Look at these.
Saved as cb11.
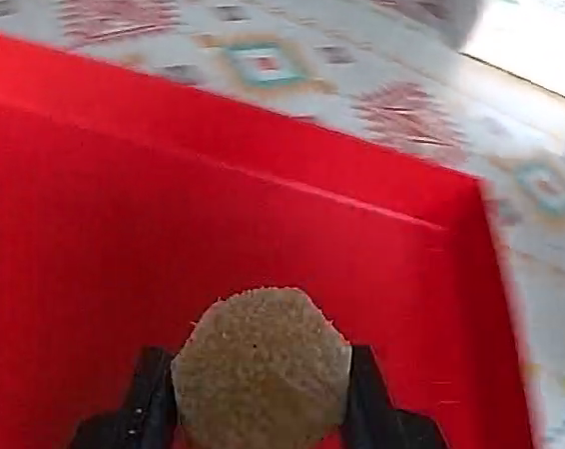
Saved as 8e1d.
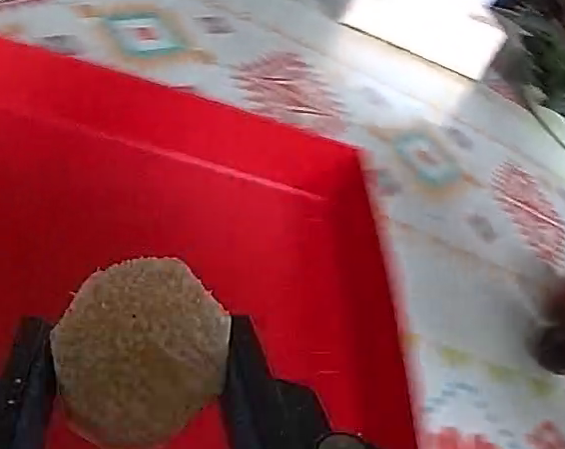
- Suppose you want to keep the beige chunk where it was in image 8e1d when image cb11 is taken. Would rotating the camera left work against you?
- yes
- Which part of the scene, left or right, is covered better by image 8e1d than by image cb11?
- right
